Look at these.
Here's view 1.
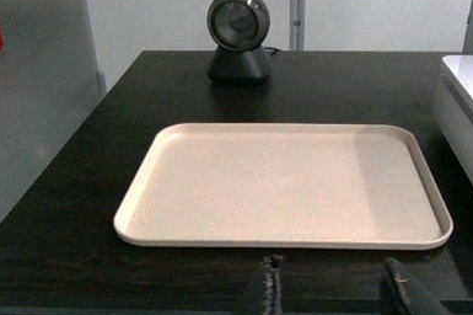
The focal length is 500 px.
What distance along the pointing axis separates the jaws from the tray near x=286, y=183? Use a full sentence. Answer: Along the gripper's pointing direction, the tray near x=286, y=183 lies ahead of the fingertips by 35.7 centimetres.
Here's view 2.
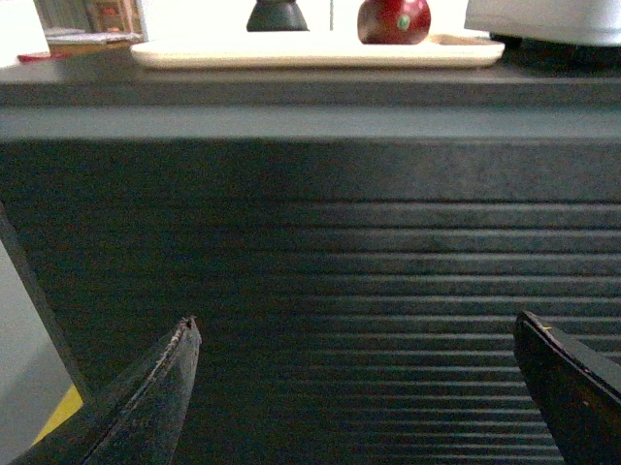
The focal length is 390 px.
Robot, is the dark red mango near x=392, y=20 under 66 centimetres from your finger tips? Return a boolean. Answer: True
